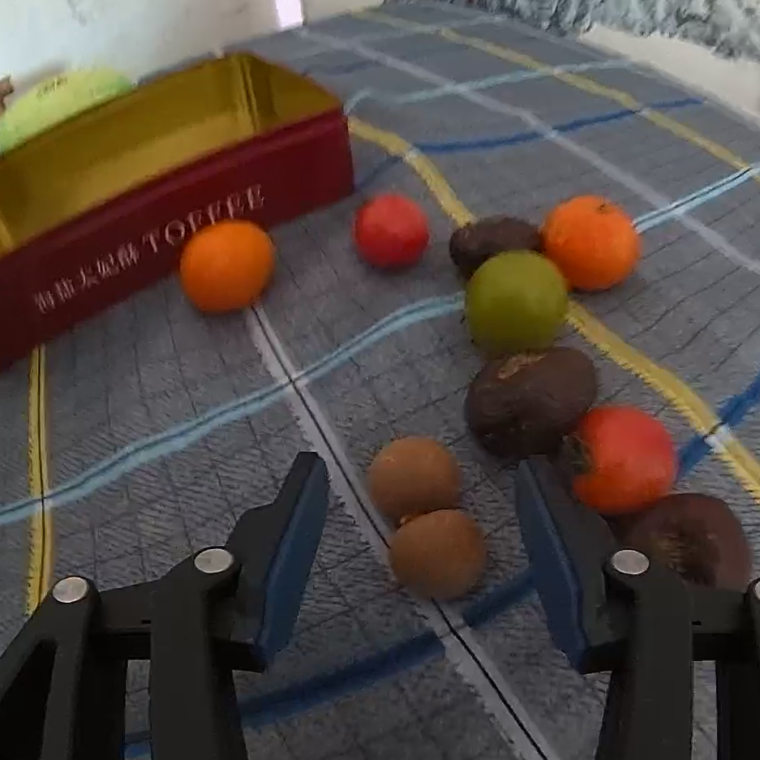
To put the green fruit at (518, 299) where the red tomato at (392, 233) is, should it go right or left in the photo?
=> Left.
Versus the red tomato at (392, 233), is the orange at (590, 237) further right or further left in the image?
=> Right.
